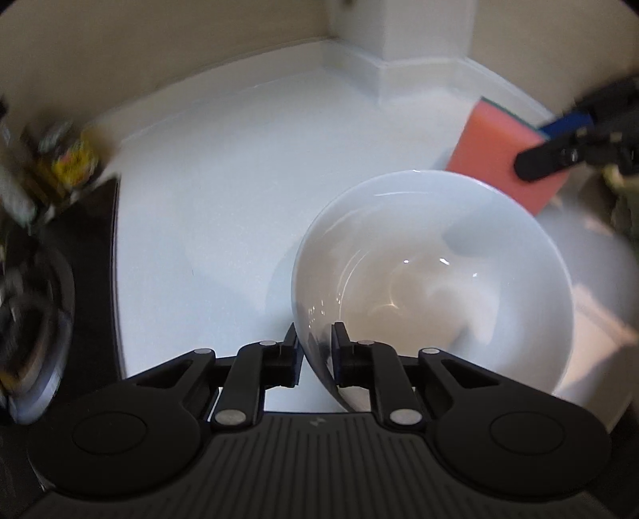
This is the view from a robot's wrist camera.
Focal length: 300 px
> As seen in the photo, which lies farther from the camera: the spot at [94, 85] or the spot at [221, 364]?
spot at [94, 85]
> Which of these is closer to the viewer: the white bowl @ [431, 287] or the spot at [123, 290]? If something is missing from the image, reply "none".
white bowl @ [431, 287]
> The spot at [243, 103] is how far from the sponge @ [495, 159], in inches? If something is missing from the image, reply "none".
13.2
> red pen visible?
no
